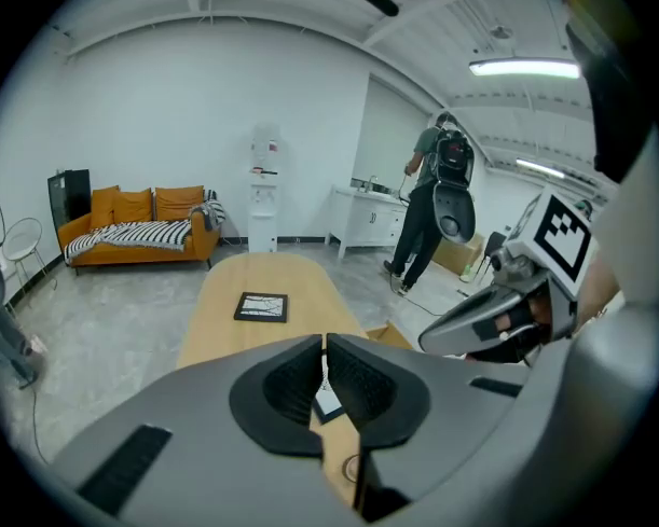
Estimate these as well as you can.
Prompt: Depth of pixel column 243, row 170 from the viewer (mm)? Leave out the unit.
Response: 1425

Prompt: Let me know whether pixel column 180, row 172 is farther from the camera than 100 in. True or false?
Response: false

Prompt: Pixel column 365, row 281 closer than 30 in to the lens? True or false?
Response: false

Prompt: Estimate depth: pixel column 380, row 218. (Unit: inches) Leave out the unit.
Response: 74.9

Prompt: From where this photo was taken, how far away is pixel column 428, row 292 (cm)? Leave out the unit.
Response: 158.8

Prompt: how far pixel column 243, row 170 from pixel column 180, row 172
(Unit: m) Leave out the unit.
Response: 0.670

